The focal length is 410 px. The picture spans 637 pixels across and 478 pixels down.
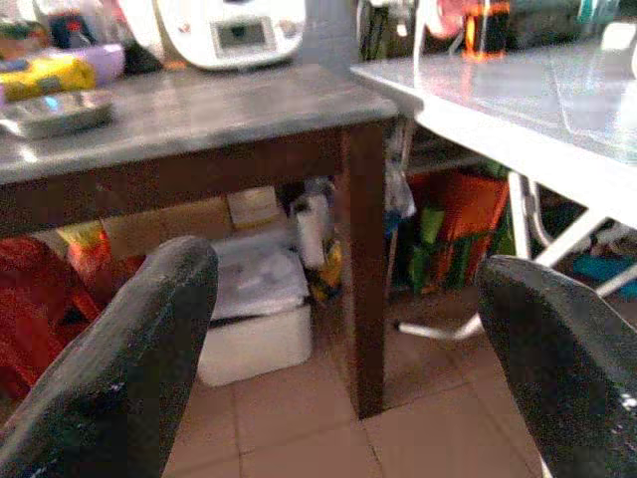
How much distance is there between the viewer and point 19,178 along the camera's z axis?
1.449 ft

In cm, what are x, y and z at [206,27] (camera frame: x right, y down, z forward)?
(-22.5, -41.9, 79.0)

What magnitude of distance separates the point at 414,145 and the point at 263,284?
20.37 inches

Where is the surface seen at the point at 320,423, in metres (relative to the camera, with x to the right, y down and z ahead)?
(0.001, 0.425, 0.932)

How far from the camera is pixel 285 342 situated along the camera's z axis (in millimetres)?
1002

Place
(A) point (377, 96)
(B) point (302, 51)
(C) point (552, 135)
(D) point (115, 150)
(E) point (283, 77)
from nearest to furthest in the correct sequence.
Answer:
(C) point (552, 135) < (D) point (115, 150) < (A) point (377, 96) < (E) point (283, 77) < (B) point (302, 51)

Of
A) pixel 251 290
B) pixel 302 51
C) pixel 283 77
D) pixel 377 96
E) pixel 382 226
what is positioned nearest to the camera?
pixel 377 96

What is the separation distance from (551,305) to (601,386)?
0.054 ft

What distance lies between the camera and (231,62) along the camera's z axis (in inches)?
30.88

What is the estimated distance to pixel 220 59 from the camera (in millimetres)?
783

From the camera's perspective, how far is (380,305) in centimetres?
73.8

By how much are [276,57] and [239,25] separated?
0.10 m

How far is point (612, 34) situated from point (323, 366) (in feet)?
3.19

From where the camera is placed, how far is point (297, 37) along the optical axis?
0.81 metres

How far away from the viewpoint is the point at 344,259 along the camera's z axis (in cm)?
68.4

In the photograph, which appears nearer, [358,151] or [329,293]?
[358,151]

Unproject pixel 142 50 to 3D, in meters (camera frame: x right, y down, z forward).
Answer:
(-0.408, -0.436, 0.920)

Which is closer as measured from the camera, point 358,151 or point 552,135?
point 552,135

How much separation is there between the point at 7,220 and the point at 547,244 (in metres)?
0.83

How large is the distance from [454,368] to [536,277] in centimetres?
103.7

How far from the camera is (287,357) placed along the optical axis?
1.04 m

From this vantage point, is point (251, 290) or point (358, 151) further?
point (251, 290)

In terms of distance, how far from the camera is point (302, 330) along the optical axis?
39.08 inches
